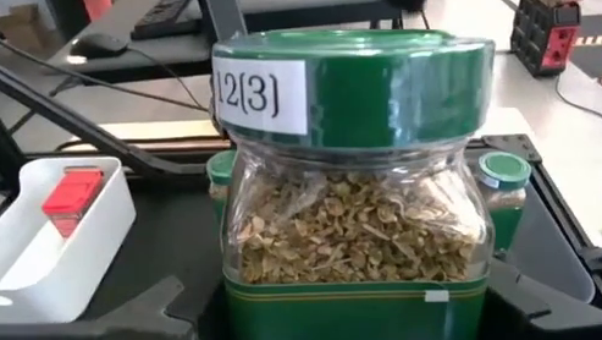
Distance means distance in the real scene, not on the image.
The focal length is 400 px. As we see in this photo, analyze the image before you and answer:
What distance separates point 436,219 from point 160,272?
446 millimetres

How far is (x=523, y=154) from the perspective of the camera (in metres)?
0.52

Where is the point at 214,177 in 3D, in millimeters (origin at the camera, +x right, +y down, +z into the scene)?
(-91, 8, 415)

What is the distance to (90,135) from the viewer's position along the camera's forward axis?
52.0 centimetres

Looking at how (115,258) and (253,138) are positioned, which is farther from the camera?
(115,258)

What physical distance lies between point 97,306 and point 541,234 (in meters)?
0.45

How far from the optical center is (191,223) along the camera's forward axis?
51.7cm

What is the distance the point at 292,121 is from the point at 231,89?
1.3cm

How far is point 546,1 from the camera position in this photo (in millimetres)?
2118

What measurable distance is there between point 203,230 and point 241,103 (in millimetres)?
463

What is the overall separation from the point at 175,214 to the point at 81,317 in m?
0.17

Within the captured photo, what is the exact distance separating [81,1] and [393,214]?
10.763ft

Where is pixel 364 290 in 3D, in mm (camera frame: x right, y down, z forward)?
(11, 20, 67)

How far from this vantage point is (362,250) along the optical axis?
0.07 m

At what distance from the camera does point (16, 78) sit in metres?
0.49

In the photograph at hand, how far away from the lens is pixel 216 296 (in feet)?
0.24

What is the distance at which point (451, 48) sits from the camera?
0.06 m

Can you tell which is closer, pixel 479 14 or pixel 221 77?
pixel 221 77

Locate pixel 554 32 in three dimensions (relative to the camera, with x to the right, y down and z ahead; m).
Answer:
(1.344, -0.728, 2.112)

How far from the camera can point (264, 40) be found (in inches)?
2.76

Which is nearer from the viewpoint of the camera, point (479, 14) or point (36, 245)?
point (36, 245)

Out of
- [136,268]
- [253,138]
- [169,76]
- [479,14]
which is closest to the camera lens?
[253,138]

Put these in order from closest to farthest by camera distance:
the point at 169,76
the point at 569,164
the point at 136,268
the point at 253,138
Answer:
the point at 253,138
the point at 136,268
the point at 169,76
the point at 569,164
